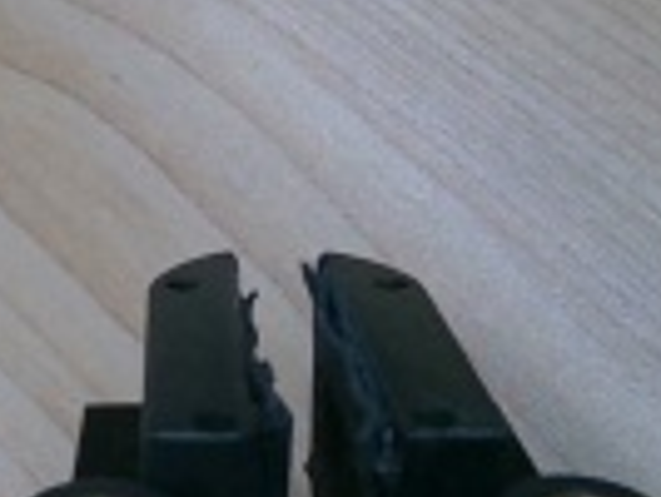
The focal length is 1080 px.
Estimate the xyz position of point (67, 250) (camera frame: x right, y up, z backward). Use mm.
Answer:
(-36, 0, -144)

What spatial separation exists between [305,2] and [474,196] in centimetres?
4.0

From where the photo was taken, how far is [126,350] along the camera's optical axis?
0.14 meters

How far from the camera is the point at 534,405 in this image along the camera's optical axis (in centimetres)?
13.1

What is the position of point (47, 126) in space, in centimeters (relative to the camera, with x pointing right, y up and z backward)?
(-4.1, 1.8, -15.3)

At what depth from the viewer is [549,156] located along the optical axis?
0.478ft

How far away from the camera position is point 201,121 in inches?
5.97

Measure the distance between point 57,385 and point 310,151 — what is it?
0.05 m

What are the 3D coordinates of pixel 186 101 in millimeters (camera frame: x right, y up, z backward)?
(-21, 21, -153)

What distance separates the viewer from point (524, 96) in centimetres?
15.0

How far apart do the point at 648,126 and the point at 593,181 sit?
11 millimetres

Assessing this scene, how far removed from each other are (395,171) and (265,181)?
1.7 cm

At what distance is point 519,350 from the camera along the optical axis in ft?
0.44

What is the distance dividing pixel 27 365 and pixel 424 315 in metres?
0.07

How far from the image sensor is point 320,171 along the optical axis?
0.481ft

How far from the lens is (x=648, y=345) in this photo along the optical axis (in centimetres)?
13.3

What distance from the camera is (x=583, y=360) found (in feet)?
0.44
